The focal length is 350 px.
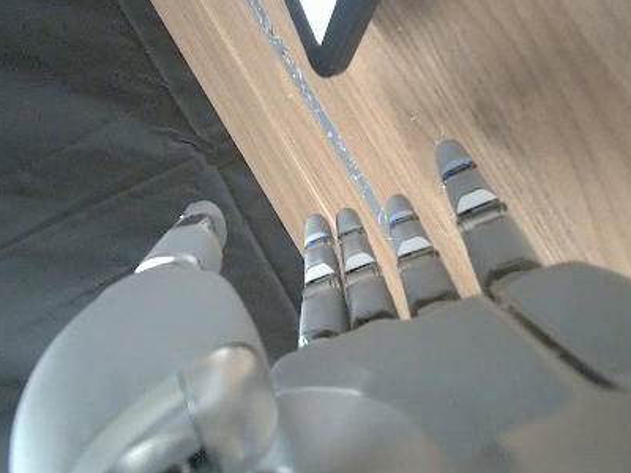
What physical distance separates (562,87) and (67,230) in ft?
1.820

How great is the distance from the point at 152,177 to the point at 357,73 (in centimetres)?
38.2

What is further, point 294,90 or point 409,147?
point 294,90

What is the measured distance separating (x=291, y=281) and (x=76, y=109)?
1.329ft

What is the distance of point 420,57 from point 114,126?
47.8 centimetres

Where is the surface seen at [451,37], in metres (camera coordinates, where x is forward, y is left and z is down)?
(0.194, -0.072, -0.098)

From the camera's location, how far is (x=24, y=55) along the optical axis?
485 millimetres

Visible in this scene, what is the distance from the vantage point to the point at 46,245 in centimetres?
45.7

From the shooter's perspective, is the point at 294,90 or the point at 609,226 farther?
the point at 294,90

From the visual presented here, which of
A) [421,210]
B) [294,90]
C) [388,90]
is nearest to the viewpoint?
[388,90]

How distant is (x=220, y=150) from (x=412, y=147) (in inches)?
15.16

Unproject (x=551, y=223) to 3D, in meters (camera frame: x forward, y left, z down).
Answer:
(0.204, -0.128, -0.007)

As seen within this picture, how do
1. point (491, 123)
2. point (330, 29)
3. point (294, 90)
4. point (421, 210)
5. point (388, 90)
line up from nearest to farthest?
point (330, 29) → point (491, 123) → point (388, 90) → point (421, 210) → point (294, 90)

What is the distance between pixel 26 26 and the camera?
491 mm

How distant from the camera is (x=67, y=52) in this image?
0.505m

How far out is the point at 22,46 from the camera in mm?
486

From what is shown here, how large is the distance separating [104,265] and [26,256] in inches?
3.90

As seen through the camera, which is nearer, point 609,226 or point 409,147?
point 609,226

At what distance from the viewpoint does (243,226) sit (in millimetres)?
557

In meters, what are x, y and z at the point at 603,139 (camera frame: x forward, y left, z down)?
(0.165, -0.125, -0.039)

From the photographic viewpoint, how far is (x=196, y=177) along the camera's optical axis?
543mm

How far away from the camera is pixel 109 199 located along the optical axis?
0.495m

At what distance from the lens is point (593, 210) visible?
18.3cm
